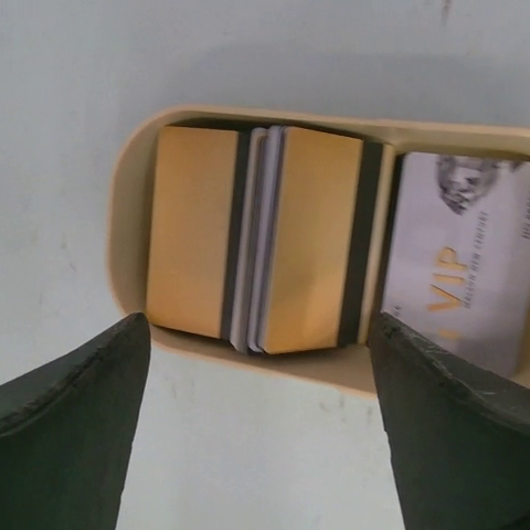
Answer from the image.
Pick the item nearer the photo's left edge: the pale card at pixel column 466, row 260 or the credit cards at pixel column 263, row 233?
the credit cards
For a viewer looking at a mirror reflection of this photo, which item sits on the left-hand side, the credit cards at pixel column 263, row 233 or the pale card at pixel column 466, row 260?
the pale card
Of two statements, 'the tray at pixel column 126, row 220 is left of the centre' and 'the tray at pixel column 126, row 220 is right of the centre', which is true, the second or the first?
the first
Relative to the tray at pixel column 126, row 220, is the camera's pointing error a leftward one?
no
